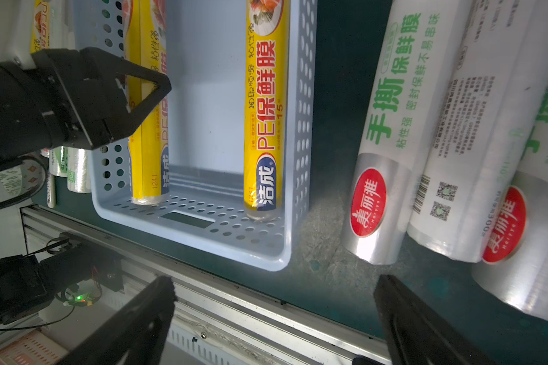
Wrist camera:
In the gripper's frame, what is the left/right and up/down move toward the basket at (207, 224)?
left by 2.5 in, down by 2.3 in

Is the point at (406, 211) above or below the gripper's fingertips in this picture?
above

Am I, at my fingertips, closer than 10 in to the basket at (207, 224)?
yes

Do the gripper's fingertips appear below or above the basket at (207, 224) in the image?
below

